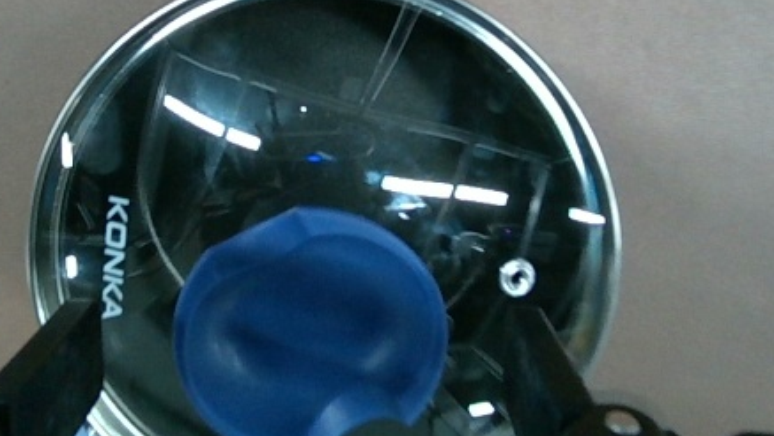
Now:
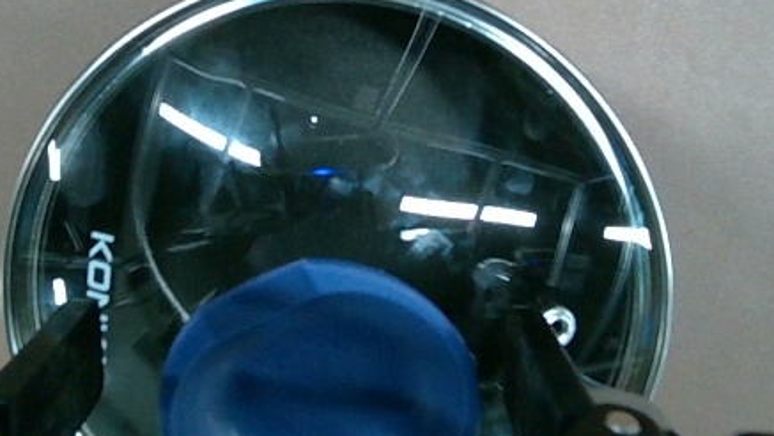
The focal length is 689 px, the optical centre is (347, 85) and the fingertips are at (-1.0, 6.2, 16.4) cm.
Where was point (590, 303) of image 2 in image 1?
[558, 272]
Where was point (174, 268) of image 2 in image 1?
[177, 244]
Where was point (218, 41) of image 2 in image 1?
[220, 29]
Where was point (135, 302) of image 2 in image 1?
[145, 273]
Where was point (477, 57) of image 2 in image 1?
[450, 44]
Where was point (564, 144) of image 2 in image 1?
[531, 127]
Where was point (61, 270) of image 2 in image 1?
[74, 247]
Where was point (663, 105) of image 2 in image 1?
[622, 91]
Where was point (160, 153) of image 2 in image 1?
[165, 138]
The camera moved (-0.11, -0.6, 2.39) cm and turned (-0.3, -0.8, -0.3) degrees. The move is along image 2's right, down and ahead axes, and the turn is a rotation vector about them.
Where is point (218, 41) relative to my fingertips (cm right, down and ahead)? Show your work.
Same point in image 1: (220, 29)
Lens distortion: small, but the point shifts too little to triangulate reliably
Depth by eye ≈ 17.9 cm
Right of the camera = (x − centre x) × depth ÷ focal length = (218 − 347) × 17.9 ÷ 689 = -3.4 cm
Down from the camera = (y − centre y) × depth ÷ focal length = (41 − 85) × 17.9 ÷ 689 = -1.1 cm
Offset = (right, down, depth) − fingertips = (-3.4, -1.1, 17.9) − (-1.0, 6.2, 16.4) = (-2.4, -7.3, 1.5) cm
Would the fingertips close on that exact spot? no
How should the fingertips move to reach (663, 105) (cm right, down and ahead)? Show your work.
Same point in image 1: (622, 91)
Lens distortion: small
With the camera's turn undone = (622, 91) rotated by (0.3, 0.8, 0.3) degrees = (633, 89)
Shift in x = 633 − 663 = -30 px
Pixels from centre = 633 − 347 = 286 px
Depth = (focal length × move right − pixels from centre × move ahead) ÷ shift = (689 × (-0.11) − 286 × 2.39) ÷ (-30) = (-75.79 − 683.54) ÷ (-30) = -759.33 ÷ (-30) = 25.3 cm
Right of the camera = (x − centre x) × depth ÷ focal length = (663 − 347) × 25.3 ÷ 689 = 11.6 cm
Down from the camera = (y − centre y) × depth ÷ focal length = (105 − 85) × 25.3 ÷ 689 = 0.7 cm
Offset = (right, down, depth) − fingertips = (11.6, 0.7, 25.3) − (-1.0, 6.2, 16.4) = (12.6, -5.5, 8.9) cm
Would the fingertips close on that exact spot? no
